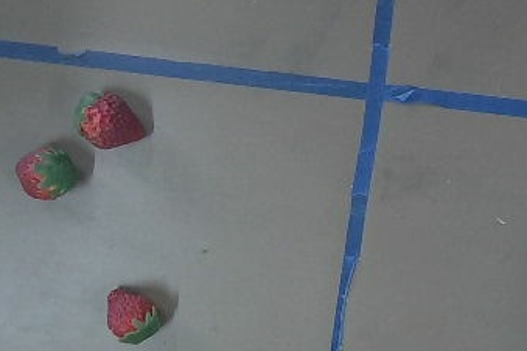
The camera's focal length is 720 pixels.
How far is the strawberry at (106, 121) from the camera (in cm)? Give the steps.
Actual size: about 3.6 cm
Opposite edges: (76, 121), (140, 121)
Size in pixels = 140 - 76 = 64 px
Distance from the camera = focal length * actual size / size in pixels = 720 * 3.6 / 64 = 40.5 cm
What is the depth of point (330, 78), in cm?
42.6
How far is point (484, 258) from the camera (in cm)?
45.0
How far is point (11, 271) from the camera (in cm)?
46.2
